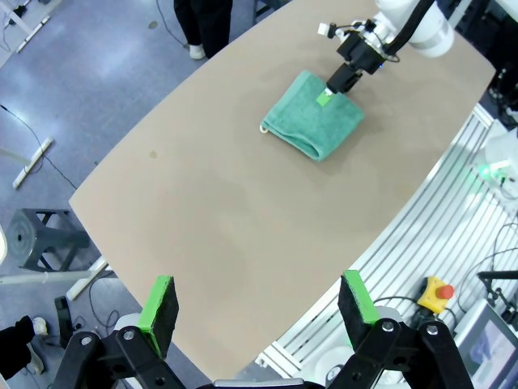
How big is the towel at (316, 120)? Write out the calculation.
True size ≈ 17.4 cm
Endpoints: (282, 96), (344, 140)
Apparent size = √((344 - 282)² + (140 - 96)²) = 76 px
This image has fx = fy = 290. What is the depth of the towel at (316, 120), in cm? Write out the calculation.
Depth = focal length × true size / apparent size = 290 × 17.4 / 76 = 66.4 cm
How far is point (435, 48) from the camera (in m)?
0.40
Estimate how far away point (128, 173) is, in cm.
66.9
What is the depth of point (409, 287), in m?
0.70
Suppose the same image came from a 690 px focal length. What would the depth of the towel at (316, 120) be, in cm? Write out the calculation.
Depth = focal length × true size / apparent size = 690 × 17.4 / 76 = 158.0 cm
